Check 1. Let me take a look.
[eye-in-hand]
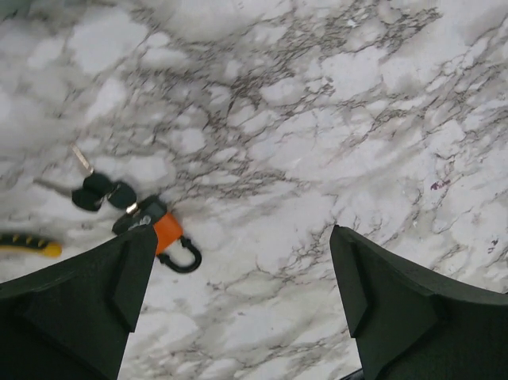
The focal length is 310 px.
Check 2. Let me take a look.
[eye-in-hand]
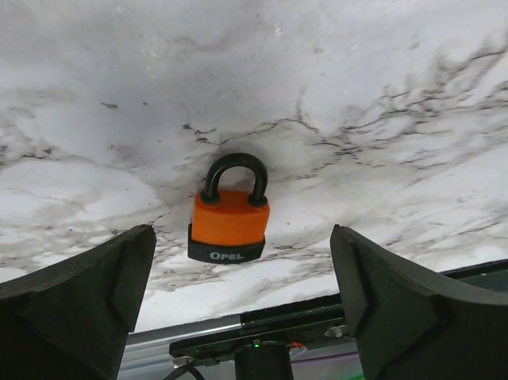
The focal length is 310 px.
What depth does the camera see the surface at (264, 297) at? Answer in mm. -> 288 millimeters.
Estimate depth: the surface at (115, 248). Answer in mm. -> 110 millimeters, roughly.
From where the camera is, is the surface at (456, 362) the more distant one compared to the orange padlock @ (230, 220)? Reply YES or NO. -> NO
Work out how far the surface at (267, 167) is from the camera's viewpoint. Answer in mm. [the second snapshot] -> It's about 170 millimeters away.
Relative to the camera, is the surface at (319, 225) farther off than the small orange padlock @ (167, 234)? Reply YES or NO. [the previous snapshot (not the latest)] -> YES
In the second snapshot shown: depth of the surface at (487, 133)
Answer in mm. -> It's 173 millimeters away.
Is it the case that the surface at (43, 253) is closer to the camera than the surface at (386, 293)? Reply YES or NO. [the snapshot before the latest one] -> NO
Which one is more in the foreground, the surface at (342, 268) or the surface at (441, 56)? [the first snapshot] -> Should be the surface at (342, 268).
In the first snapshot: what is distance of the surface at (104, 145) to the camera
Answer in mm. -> I'd estimate 255 millimeters.
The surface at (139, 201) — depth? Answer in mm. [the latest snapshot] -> I'd estimate 177 millimeters.
